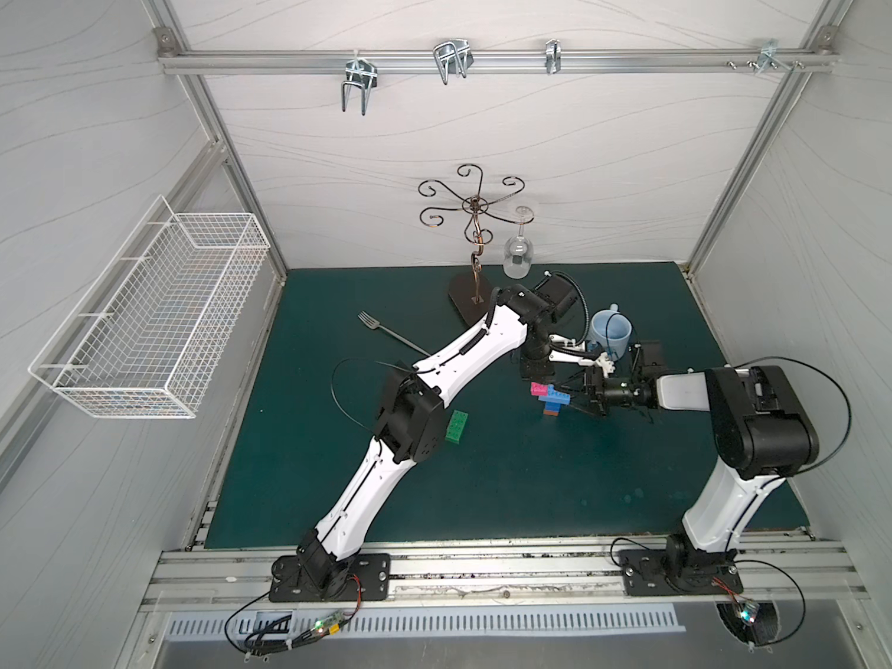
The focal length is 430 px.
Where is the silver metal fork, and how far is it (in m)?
(369, 320), 1.133 m
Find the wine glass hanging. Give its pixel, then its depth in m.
(519, 255), 0.996 m
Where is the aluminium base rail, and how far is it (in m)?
(778, 567), 0.681 m
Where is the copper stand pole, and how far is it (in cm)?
(475, 208), 91.6 cm
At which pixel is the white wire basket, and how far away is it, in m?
(151, 330), 0.699 m
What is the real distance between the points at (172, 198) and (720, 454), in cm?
98.3
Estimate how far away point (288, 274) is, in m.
1.25
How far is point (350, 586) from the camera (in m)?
0.74
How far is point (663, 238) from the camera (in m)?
1.18
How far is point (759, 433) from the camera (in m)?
0.51
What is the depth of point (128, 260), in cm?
68.9
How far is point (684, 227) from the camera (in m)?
1.16
